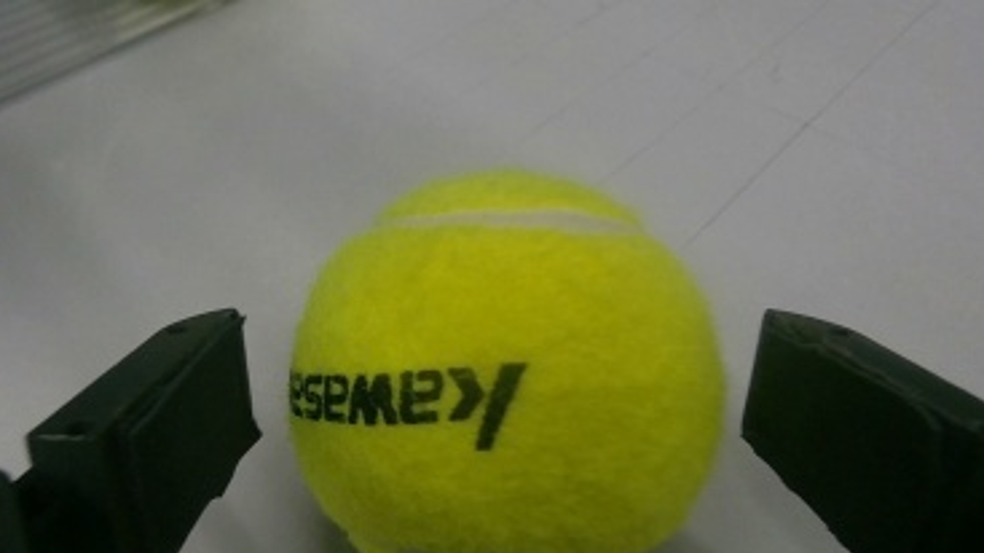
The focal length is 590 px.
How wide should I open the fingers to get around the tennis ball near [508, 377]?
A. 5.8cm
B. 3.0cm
A
